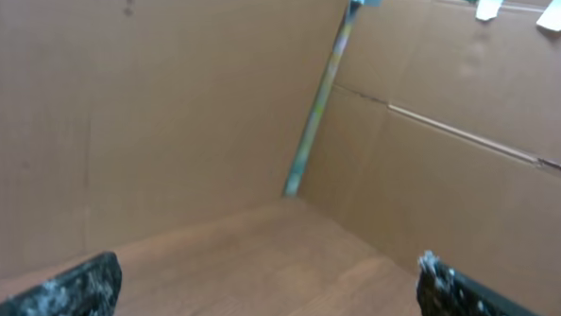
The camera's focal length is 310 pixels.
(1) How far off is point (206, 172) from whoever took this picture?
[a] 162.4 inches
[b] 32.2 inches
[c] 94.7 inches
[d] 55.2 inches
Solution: b
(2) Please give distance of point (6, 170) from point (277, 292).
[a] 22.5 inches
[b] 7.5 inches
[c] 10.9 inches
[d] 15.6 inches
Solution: a
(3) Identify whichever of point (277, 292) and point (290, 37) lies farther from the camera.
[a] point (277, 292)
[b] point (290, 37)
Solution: b
